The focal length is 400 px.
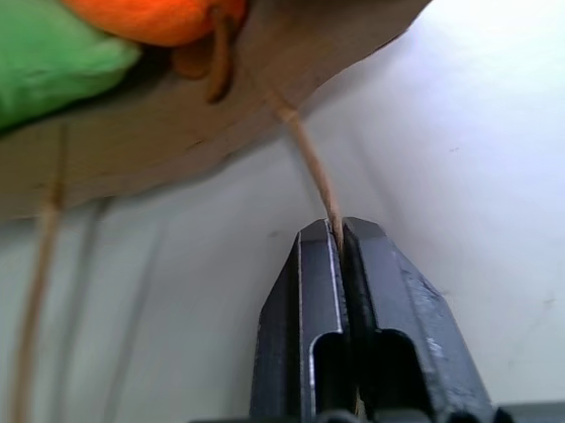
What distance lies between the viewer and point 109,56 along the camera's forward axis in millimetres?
135

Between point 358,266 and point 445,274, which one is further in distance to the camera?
point 445,274

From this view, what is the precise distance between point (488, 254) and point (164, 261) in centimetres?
9.4

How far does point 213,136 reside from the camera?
0.123m

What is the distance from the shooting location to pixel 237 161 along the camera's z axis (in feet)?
0.431

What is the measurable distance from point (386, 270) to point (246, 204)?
0.068 meters

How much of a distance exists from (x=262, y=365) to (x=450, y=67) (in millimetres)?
123

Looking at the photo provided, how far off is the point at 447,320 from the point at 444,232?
0.050 metres

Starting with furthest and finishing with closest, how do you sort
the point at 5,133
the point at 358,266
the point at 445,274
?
the point at 5,133, the point at 445,274, the point at 358,266

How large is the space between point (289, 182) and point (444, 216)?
48 millimetres

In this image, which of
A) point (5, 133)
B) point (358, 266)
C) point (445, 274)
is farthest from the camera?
point (5, 133)

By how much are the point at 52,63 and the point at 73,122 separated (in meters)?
0.022

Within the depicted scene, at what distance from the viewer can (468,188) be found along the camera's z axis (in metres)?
0.114

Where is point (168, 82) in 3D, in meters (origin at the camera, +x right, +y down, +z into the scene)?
(-0.038, -0.043, 0.132)

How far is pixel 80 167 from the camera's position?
12.7 centimetres

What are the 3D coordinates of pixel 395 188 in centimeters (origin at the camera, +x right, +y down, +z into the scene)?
(3.4, -0.7, 12.0)

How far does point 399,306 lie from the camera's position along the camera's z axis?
6.5cm

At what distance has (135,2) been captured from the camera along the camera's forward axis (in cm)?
12.3

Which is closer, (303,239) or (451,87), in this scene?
(303,239)

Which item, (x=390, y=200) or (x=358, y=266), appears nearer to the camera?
(x=358, y=266)

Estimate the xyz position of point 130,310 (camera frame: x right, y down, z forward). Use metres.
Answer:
(-0.045, 0.029, 0.118)

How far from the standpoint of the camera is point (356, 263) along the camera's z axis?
0.242 feet

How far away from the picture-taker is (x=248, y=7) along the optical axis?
128 millimetres
